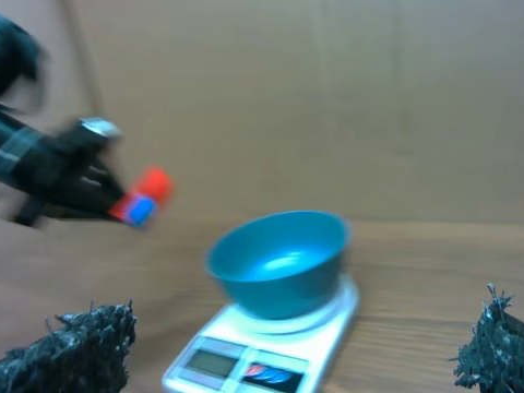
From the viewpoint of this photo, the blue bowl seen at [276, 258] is 48.6cm away.
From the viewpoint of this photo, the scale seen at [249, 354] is 36.3cm away.
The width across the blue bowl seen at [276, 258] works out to 13.2cm.
